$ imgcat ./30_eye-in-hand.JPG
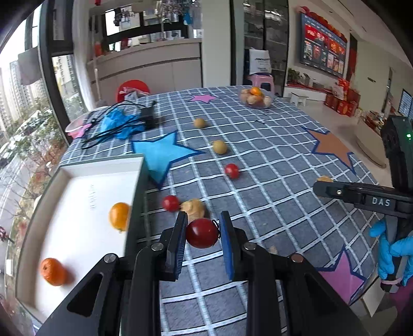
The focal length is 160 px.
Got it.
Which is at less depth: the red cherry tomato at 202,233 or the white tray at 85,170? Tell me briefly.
The red cherry tomato sits closer.

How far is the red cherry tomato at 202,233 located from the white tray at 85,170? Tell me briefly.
Somewhere around 27.3 centimetres.

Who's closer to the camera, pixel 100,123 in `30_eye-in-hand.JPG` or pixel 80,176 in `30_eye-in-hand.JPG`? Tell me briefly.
The closer one is pixel 80,176 in `30_eye-in-hand.JPG`.

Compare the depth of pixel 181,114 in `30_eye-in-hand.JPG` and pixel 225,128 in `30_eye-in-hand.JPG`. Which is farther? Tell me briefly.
Pixel 181,114 in `30_eye-in-hand.JPG`.

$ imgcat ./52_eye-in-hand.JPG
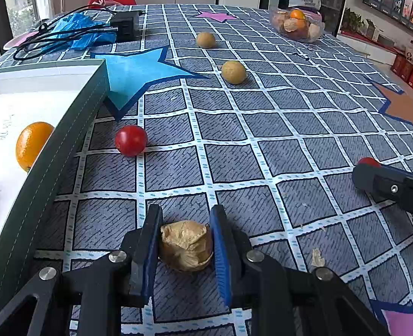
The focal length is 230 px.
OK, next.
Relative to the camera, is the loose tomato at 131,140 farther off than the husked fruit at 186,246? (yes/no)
Yes

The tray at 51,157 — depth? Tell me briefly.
Estimated at 11.7 centimetres.

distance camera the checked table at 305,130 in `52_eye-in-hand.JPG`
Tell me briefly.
19.3 centimetres, roughly.

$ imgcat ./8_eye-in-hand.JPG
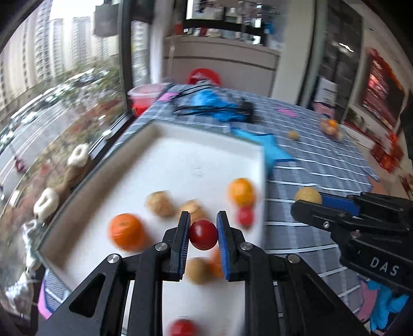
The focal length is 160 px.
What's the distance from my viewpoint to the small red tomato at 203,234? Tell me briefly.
Somewhere near 9.9 centimetres.

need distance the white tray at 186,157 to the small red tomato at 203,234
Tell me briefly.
Roughly 16.9 centimetres in a straight line.

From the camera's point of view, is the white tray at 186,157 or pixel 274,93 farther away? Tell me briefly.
Pixel 274,93, it's more distant.

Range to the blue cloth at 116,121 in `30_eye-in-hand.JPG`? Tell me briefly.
Approximately 35.7 centimetres.

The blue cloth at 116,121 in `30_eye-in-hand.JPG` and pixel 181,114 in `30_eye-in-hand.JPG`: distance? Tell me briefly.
Just about 18.2 centimetres.

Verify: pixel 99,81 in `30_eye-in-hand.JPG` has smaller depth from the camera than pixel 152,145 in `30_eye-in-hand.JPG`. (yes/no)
No

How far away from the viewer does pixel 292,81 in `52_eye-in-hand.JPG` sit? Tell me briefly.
It's 25.6 centimetres away.

